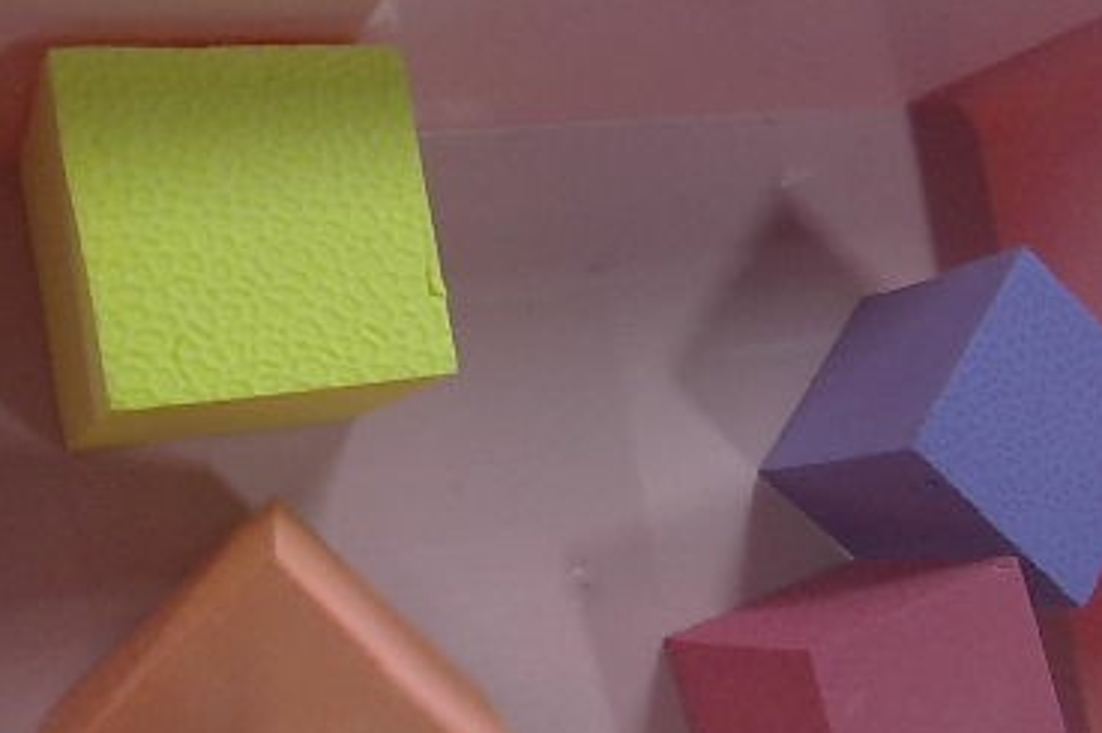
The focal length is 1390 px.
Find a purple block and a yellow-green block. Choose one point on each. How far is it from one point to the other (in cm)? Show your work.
Purple block: at (977, 420), depth ≈ 31.1 cm
Yellow-green block: at (232, 222), depth ≈ 23.7 cm
Offset in the image plane ≈ 14.9 cm
Depth offset = 31.1 − 23.7 = 7.4 cm
Total distance = √(offset in the image plane² + depth offset²) = √(14.9² + 7.4²) = 16.6 cm
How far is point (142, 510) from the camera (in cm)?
28.5
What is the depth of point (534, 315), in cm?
32.9
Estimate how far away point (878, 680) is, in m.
0.29
